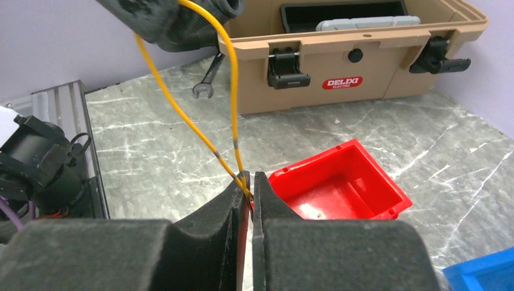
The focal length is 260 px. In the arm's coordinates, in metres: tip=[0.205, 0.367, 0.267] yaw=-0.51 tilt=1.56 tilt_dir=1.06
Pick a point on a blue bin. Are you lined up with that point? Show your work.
Blue bin: pixel (480, 270)
Spot straight below the gripper: (256, 281)
Offset right in the image ≈ 0.253 m
Offset up in the image ≈ -0.002 m
Image right, in the arm's axes = (cos(yaw), sin(yaw)) = (cos(-0.51), sin(-0.51)) = (0.873, -0.488)
Image up, in the arm's axes = (-sin(yaw), cos(yaw)) = (0.488, 0.873)
Move = offset right × image right + offset up × image up = 0.253 × (0.873, -0.488) + (-0.002) × (0.488, 0.873) = (0.220, -0.125) m
Target = tip + move = (0.205, 0.367) + (0.220, -0.125) = (0.425, 0.242) m
Distance to move = √(0.220² + (-0.125)²) = 0.253 m
Lined up (within 0.02 m)? 0.253 ≥ 0.02, so no
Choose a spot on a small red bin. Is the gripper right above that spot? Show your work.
Small red bin: pixel (336, 186)
Spot straight below the gripper: (256, 281)
Offset right in the image ≈ 0.130 m
Offset up in the image ≈ 0.143 m
Image right, in the arm's axes = (cos(yaw), sin(yaw)) = (cos(-0.51), sin(-0.51)) = (0.873, -0.488)
Image up, in the arm's axes = (-sin(yaw), cos(yaw)) = (0.488, 0.873)
Move = offset right × image right + offset up × image up = 0.130 × (0.873, -0.488) + 0.143 × (0.488, 0.873) = (0.183, 0.061) m
Target = tip + move = (0.205, 0.367) + (0.183, 0.061) = (0.388, 0.428) m
Distance to move = √(0.183² + 0.061²) = 0.193 m
Lined up (within 0.02 m)? 0.193 ≥ 0.02, so no
